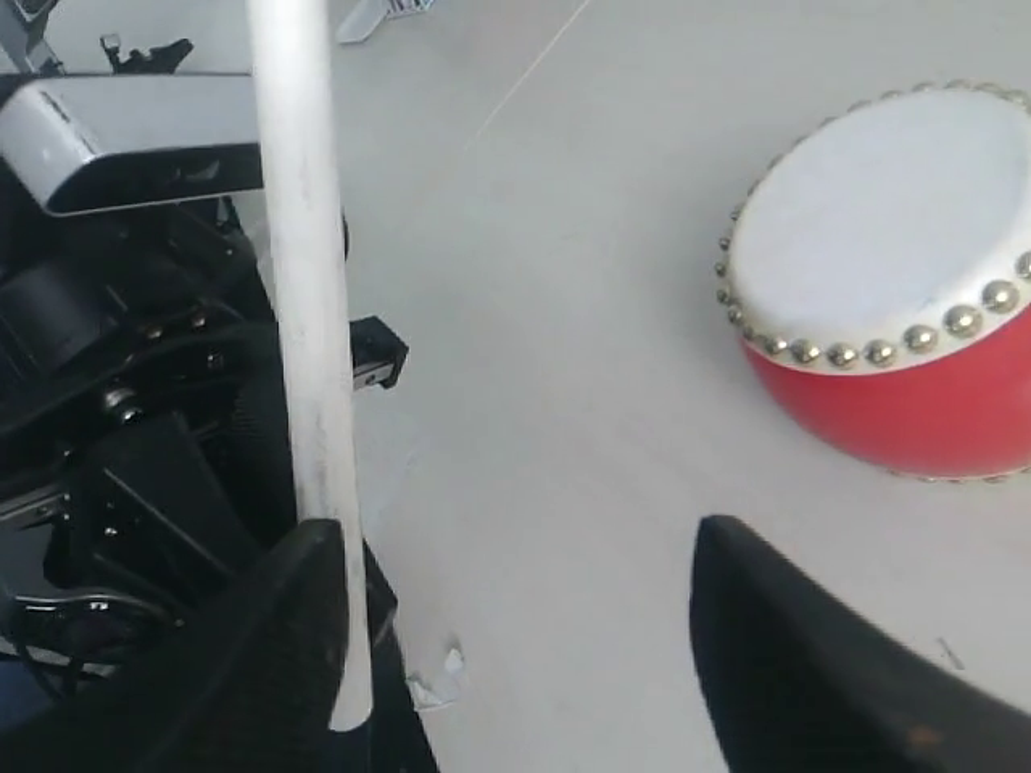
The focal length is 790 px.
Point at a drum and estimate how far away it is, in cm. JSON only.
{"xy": [893, 256], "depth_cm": 24.7}
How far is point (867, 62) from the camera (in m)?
0.465
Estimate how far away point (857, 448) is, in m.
0.290
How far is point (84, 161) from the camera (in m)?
0.193
